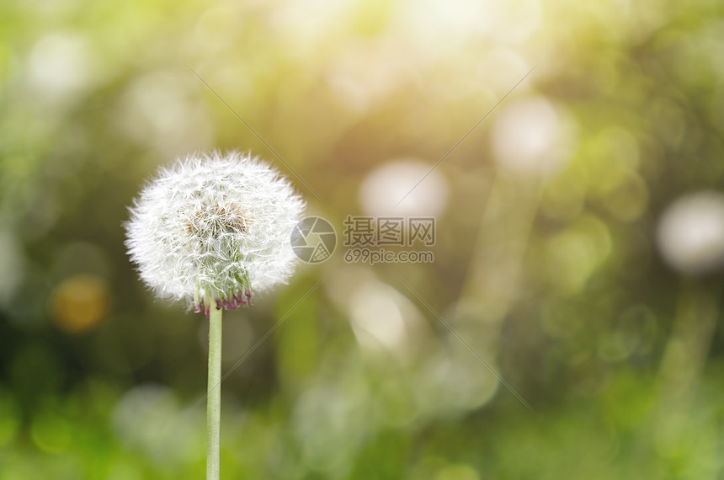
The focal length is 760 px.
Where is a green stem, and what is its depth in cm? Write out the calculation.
Location: (213, 397)
Edges: (211, 301), (211, 479)
Span in the image = 479 - 301 = 178 px
Actual span ≈ 4.1 cm
Distance from the camera = focal length · actual span / span in the image = 760 · 4.1 / 178 = 17.5 cm
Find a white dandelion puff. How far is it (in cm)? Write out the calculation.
Location: (215, 229)
Edges: (129, 251), (304, 207)
Span in the image = √((304 - 129)² + (251 - 207)²) = 180 px
Actual span ≈ 4.8 cm
Distance from the camera = focal length · actual span / span in the image = 760 · 4.8 / 180 = 20.3 cm
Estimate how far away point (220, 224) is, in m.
0.20
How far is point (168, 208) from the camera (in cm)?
20.5
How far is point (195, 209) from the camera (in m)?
0.20
